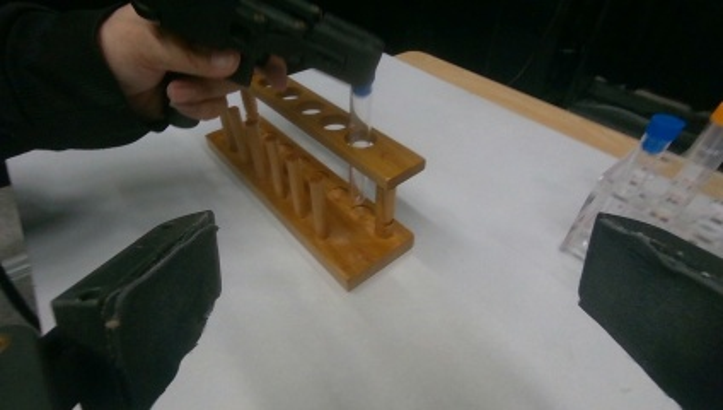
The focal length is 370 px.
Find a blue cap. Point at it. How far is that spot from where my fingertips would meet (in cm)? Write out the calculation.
Where the fingertips would meet: at (390, 226), depth: about 11.2 cm
Blue cap: at (665, 125), depth: about 21.8 cm
Ahead = object depth - fingertip depth = 21.8 - 11.2 = 10.6 cm
Right of the fingertips: about 17.2 cm
Down from the fingertips: about -5.3 cm
Distance = sqrt(ahead^2 + right^2 + down^2) = sqrt(10.6^2 + 17.2^2 + (-5.3)^2) = 20.9 cm
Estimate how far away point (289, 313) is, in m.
0.25
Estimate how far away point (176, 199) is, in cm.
33.9
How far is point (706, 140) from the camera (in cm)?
24.1
